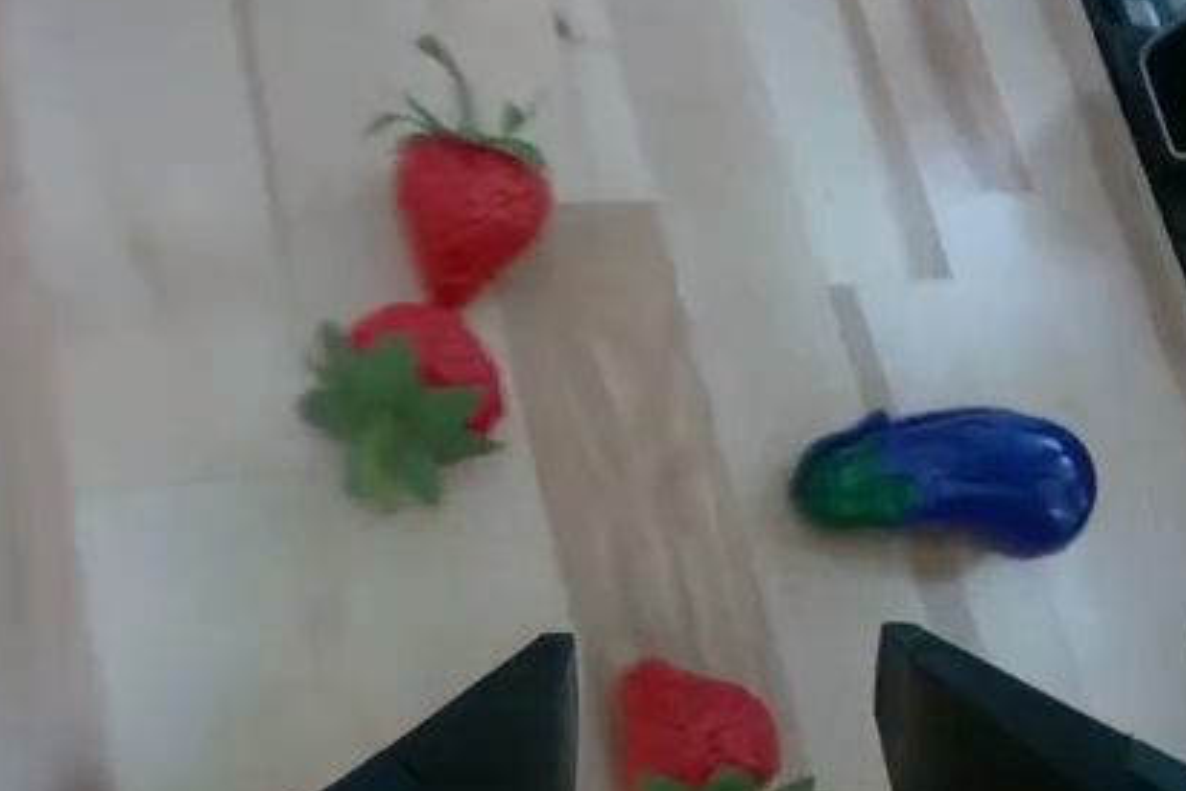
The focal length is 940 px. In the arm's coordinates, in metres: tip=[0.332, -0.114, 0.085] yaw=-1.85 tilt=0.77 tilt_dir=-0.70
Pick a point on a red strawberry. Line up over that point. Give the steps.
Red strawberry: pixel (450, 355)
Spot straight below the gripper: (526, 741)
Gap right in the picture ≈ -0.026 m
Gap up in the picture ≈ 0.065 m
Picture right, in the arm's axes = (cos(yaw), sin(yaw)) = (cos(-1.85), sin(-1.85)) = (-0.276, -0.961)
Picture up, in the arm's axes = (-sin(yaw), cos(yaw)) = (0.961, -0.276)
Move = gap right × picture right + gap up × picture up = -0.026 × (-0.276, -0.961) + 0.065 × (0.961, -0.276) = (0.070, 0.007) m
Target = tip + move = (0.332, -0.114) + (0.070, 0.007) = (0.402, -0.107) m
Length of the move = √(0.070² + 0.007²) = 0.070 m
Lined up already (within 0.02 m)? 0.070 ≥ 0.02, so no
